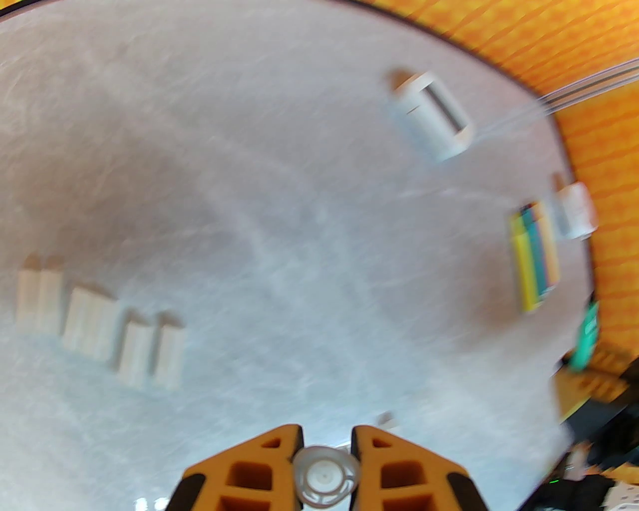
- point <251, 223> depth (from camera): 214 millimetres
- point <305, 52> depth: 253 millimetres
- point <137, 246> ↔ point <460, 181> distance: 301 millimetres
- closer: point <460, 181> or point <137, 246>: point <137, 246>
- farther from viewpoint point <451, 491> vs point <145, 441>: point <145, 441>
- point <145, 441> to point <507, 124> straight line: 558 millimetres
- estimated depth of point <507, 124>: 402 millimetres
